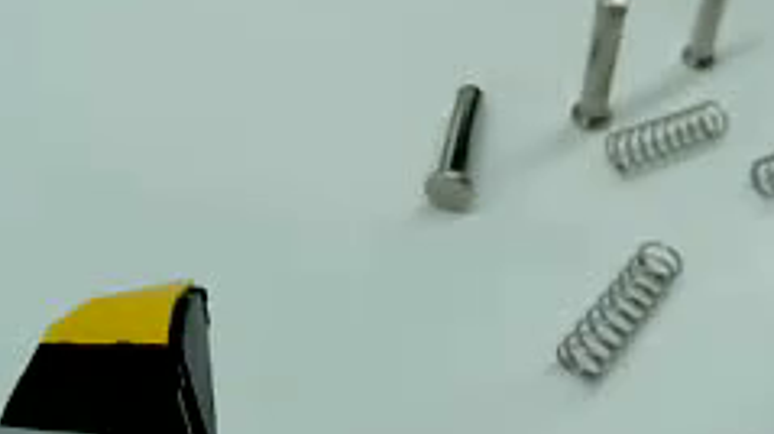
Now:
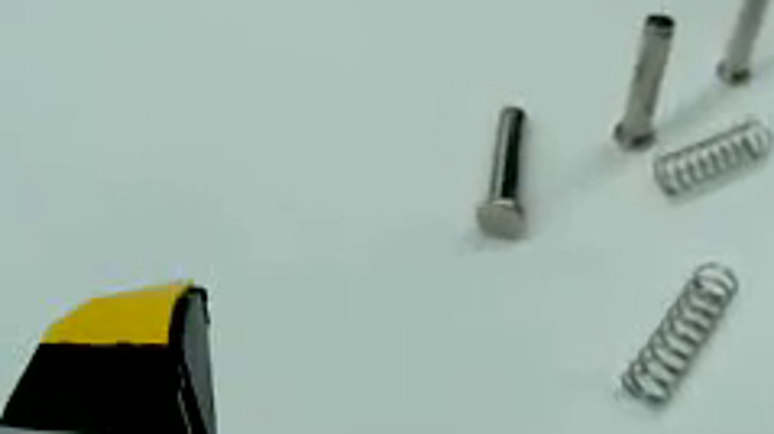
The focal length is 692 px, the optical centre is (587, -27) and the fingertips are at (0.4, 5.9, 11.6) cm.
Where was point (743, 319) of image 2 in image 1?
[686, 297]
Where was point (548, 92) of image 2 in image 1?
[506, 71]
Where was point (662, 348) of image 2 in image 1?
[600, 323]
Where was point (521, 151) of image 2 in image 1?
[475, 127]
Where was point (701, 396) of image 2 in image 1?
[638, 373]
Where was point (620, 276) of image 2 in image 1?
[564, 251]
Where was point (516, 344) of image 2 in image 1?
[456, 314]
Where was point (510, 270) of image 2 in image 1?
[457, 243]
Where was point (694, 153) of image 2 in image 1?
[647, 132]
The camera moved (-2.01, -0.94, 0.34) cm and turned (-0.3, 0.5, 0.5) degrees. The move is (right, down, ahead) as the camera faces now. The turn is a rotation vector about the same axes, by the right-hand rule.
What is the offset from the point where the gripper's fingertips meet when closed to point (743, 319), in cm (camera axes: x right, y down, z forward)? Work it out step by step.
In image 1: (686, 297)
Lens distortion: too large to triangulate
Estimated depth ≈ 20.9 cm
Right of the camera ≈ 5.3 cm
Down from the camera ≈ 11.7 cm
Offset = (right, down, depth) − fingertips = (5.3, 11.7, 20.9) − (0.4, 5.9, 11.6) = (4.9, 5.8, 9.3) cm
Is that point where the fingertips would close? no
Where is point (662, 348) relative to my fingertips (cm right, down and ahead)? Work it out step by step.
In image 1: (600, 323)
Lens distortion: too large to triangulate
Estimated depth ≈ 19.2 cm
Right of the camera ≈ 2.3 cm
Down from the camera ≈ 11.7 cm
Offset = (right, down, depth) − fingertips = (2.3, 11.7, 19.2) − (0.4, 5.9, 11.6) = (1.9, 5.8, 7.6) cm
Is that point where the fingertips would close? no
